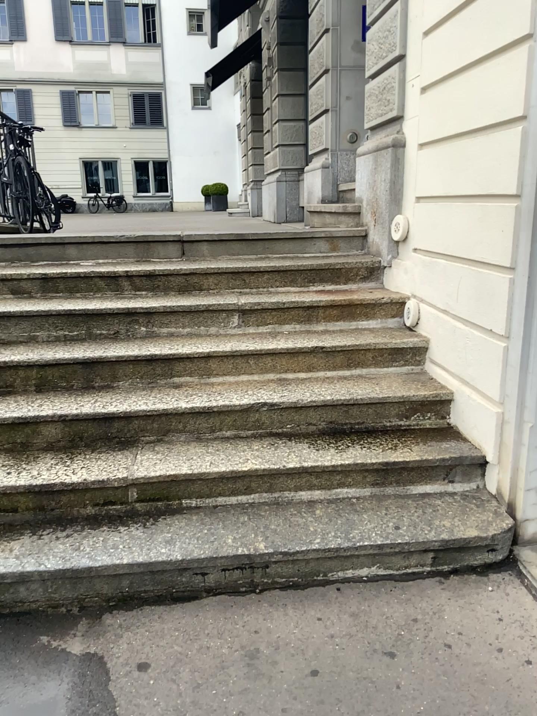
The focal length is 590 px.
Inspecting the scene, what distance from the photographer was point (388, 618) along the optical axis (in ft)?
6.67

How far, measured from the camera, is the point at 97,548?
221 centimetres

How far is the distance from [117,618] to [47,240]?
8.06 feet

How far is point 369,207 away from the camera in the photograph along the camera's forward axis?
3.99 metres

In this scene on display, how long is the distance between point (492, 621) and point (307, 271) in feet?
7.58

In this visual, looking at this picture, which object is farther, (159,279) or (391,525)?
(159,279)

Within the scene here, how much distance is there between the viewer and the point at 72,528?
231 cm

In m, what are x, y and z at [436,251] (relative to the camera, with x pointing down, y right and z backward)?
(-0.50, 0.85, -3.00)

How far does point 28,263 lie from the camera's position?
358 cm

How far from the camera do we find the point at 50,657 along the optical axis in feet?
6.17

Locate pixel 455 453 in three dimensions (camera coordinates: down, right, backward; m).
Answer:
(0.44, 0.81, -2.56)

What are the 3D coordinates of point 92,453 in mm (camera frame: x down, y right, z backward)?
(452, -768, -2611)

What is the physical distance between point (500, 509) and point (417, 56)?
2.39 metres

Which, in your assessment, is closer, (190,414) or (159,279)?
(190,414)

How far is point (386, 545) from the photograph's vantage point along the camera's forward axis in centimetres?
225

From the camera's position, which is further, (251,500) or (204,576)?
(251,500)

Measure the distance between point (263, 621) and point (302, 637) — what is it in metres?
0.16

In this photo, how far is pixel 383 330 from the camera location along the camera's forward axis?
10.6 feet

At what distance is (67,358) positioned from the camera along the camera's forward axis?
9.82ft

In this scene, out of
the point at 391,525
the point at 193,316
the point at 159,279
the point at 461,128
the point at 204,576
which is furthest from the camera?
the point at 159,279

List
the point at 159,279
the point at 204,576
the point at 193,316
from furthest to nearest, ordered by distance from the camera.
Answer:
the point at 159,279
the point at 193,316
the point at 204,576

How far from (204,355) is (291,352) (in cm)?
46

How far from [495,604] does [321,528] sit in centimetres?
66
